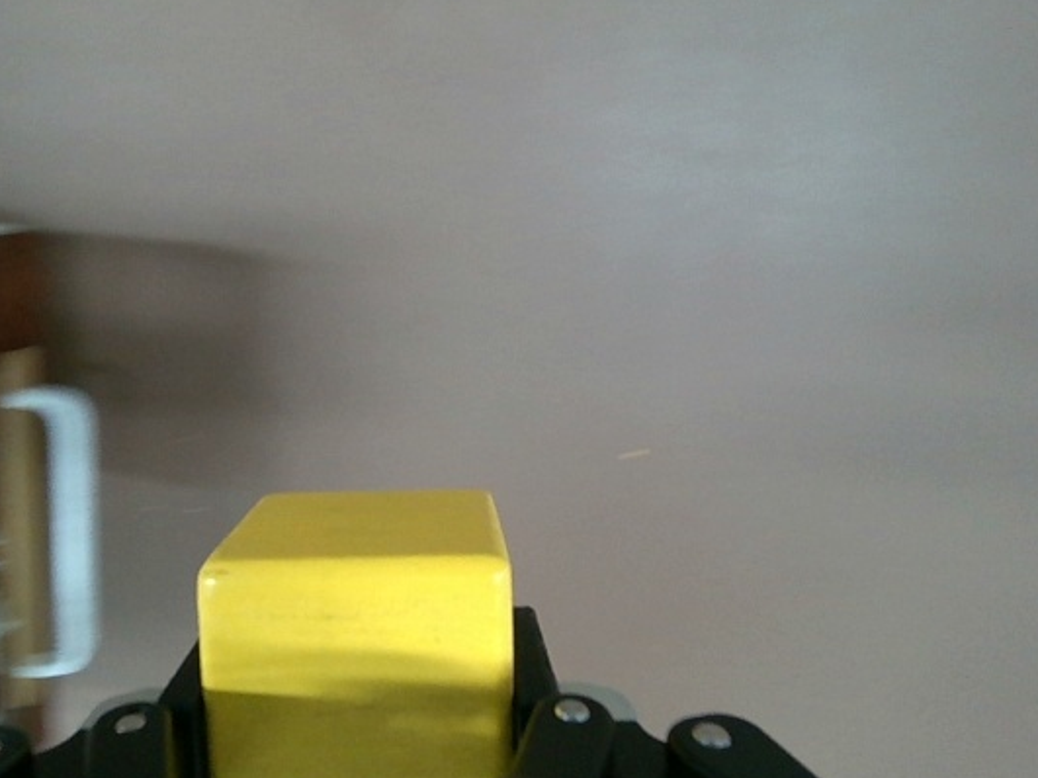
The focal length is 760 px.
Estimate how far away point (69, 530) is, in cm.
50.2
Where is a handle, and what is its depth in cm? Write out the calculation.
Pixel: (69, 413)
Edge pixels: (45, 385), (60, 674)
Size in pixels = sqrt((60 - 45)**2 + (674 - 385)**2) = 289 px
Real size ~ 19.6 cm
Depth = focal length * real size / size in pixels = 760 * 19.6 / 289 = 51.5 cm
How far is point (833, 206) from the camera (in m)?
0.487
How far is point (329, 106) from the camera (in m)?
0.491
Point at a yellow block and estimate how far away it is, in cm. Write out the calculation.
Pixel: (354, 608)
Edge pixels: (202, 662), (511, 662)
Size in pixels = 511 - 202 = 309 px
Real size ~ 5.4 cm
Depth = focal length * real size / size in pixels = 760 * 5.4 / 309 = 13.3 cm
